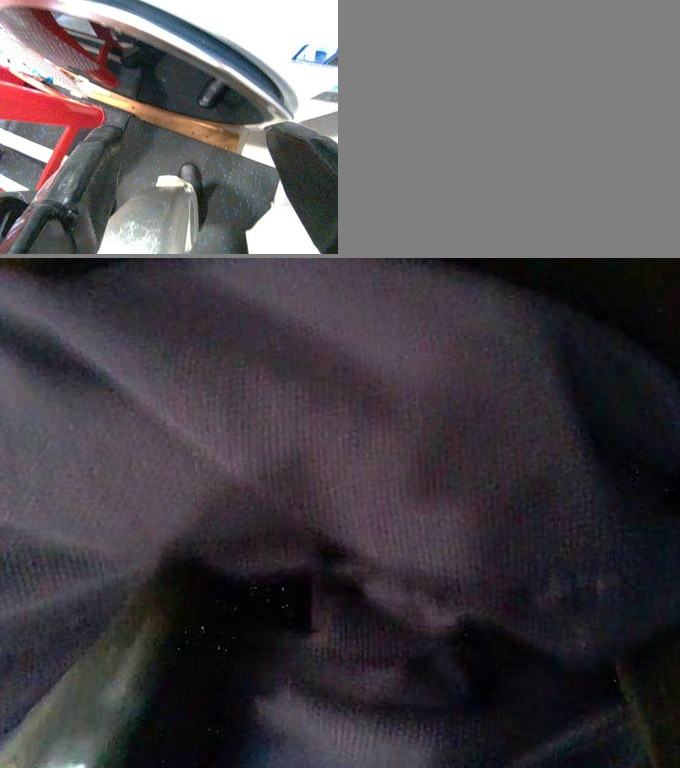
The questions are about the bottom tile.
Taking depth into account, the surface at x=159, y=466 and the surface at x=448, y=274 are 2 inches apart.
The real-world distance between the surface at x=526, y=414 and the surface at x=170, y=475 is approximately 2 inches.
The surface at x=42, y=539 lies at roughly 4 inches from the camera.
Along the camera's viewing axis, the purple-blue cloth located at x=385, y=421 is 3 inches out.
